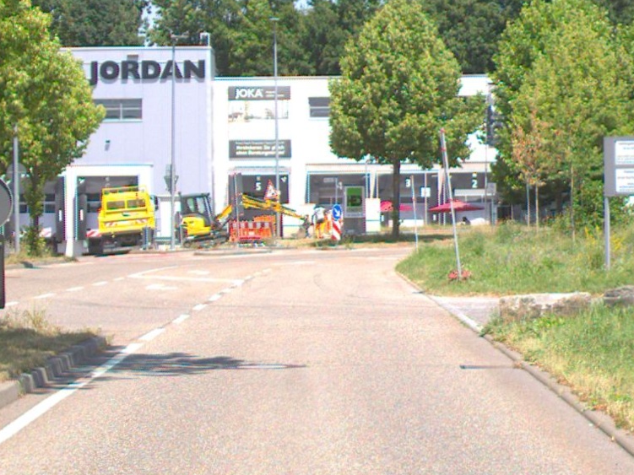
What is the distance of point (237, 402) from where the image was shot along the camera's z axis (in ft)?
69.5

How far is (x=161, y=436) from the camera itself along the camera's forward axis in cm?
1792

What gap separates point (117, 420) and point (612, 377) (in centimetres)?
433

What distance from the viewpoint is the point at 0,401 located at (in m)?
19.6

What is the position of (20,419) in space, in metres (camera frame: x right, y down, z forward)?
(-1.97, 1.20, 19.28)

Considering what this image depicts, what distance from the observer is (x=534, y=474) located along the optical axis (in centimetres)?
1550

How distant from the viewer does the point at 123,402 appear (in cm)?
2122

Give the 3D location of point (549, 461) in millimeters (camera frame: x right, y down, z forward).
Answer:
(1308, 1259, 16319)

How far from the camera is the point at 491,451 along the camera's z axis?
16.9m

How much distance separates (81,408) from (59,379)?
1.81 m

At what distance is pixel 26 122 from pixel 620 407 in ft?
202

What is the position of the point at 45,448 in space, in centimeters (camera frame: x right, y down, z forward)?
(-160, 123, 1705)

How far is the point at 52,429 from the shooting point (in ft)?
61.0

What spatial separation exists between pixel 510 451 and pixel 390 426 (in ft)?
6.27

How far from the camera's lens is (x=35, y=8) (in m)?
66.0

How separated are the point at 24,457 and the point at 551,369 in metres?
9.34

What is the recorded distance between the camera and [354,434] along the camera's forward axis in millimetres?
17861
